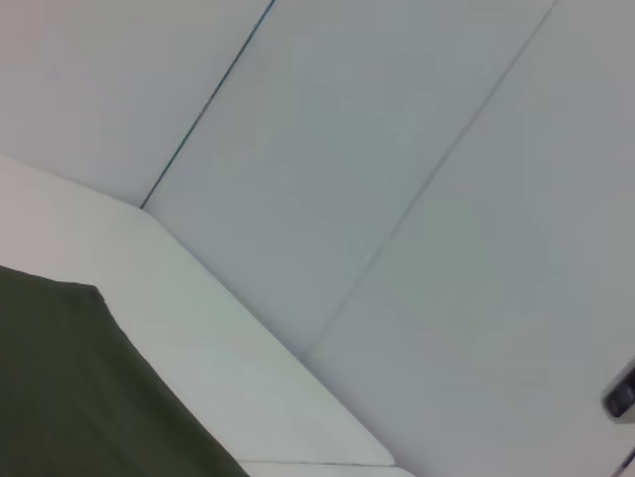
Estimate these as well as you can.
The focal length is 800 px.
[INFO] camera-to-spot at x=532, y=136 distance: 95.4 cm
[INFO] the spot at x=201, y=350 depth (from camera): 85.0 cm
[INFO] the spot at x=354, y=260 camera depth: 105.3 cm
